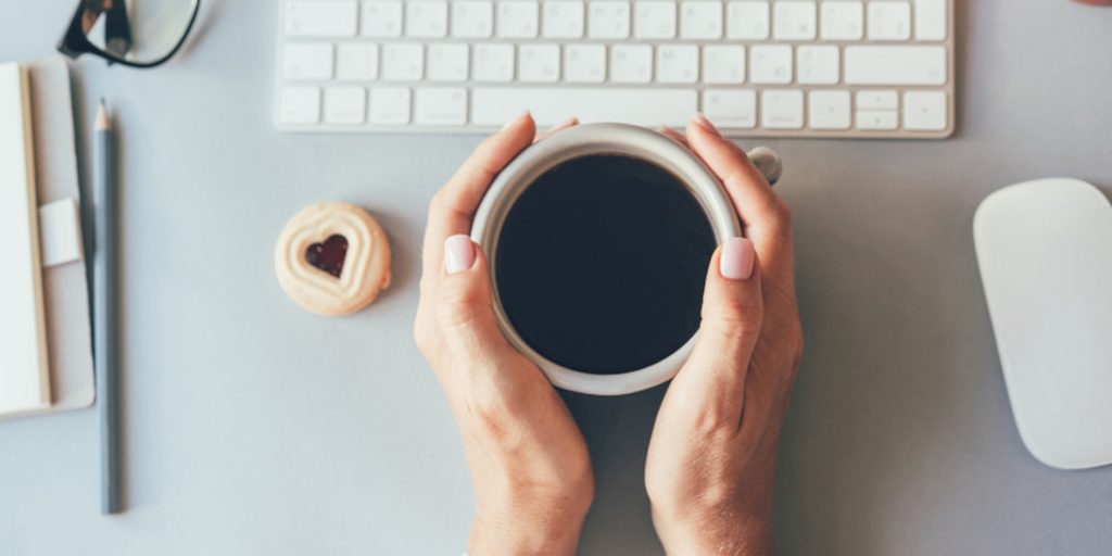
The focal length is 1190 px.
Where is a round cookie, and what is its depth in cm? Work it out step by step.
Position in the image: (332, 258)
Endpoints: (275, 248), (389, 269)
Apparent size = √((389 − 275)² + (269 − 248)²) = 116 px
True size ≈ 4.9 cm
Distance = focal length × true size / apparent size = 1190 × 4.9 / 116 = 50.3 cm
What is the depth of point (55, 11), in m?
0.532
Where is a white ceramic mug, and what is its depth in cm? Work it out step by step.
Position in the image: (605, 146)
Endpoints: (539, 366), (649, 130)
Apparent size = √((649 − 539)² + (366 − 130)²) = 260 px
True size ≈ 8.9 cm
Distance = focal length × true size / apparent size = 1190 × 8.9 / 260 = 40.7 cm
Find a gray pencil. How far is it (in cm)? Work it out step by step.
Position in the image: (105, 311)
Endpoints: (102, 100), (112, 510)
Apparent size = √((112 − 102)² + (510 − 100)²) = 410 px
True size ≈ 17.6 cm
Distance = focal length × true size / apparent size = 1190 × 17.6 / 410 = 51.1 cm
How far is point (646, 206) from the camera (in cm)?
42.2
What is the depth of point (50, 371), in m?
0.514
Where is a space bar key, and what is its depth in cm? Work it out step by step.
Position in the image: (585, 104)
Endpoints: (471, 104), (696, 104)
Apparent size = 696 − 471 = 225 px
True size ≈ 9.4 cm
Distance = focal length × true size / apparent size = 1190 × 9.4 / 225 = 49.7 cm
